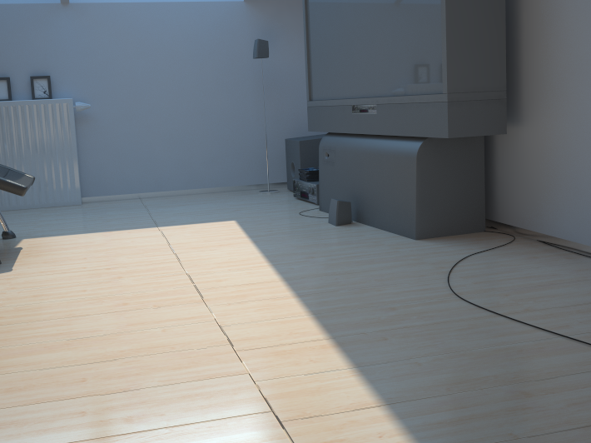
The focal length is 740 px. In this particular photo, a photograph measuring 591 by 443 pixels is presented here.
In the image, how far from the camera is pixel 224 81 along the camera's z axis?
584cm

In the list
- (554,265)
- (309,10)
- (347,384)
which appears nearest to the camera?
(347,384)

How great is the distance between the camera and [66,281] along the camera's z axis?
9.95 ft

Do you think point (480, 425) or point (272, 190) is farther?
point (272, 190)

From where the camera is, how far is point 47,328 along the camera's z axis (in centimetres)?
239

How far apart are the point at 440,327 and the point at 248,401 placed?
731mm

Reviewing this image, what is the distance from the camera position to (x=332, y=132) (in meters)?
4.57

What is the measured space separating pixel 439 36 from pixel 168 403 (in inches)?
87.0

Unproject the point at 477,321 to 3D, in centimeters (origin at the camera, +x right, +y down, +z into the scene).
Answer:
(55, 30, 225)

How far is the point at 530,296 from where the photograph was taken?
8.18ft

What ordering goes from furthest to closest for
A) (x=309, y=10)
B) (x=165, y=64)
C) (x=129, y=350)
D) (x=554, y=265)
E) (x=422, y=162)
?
1. (x=165, y=64)
2. (x=309, y=10)
3. (x=422, y=162)
4. (x=554, y=265)
5. (x=129, y=350)

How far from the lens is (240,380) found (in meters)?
1.86

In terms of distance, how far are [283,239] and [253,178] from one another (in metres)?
2.32

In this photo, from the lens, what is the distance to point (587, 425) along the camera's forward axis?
5.01 ft

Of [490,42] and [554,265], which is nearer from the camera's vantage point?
[554,265]

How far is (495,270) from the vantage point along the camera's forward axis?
289cm

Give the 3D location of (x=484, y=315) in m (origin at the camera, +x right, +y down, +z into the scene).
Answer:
(0.59, 0.29, 2.31)

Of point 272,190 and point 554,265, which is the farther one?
point 272,190

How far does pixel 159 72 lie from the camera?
5.69 meters

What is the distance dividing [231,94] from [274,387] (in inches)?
170

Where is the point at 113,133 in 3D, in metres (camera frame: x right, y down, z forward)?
(-1.40, -0.68, 5.66)

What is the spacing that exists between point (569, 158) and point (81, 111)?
3.75 meters

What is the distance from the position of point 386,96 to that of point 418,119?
361 millimetres
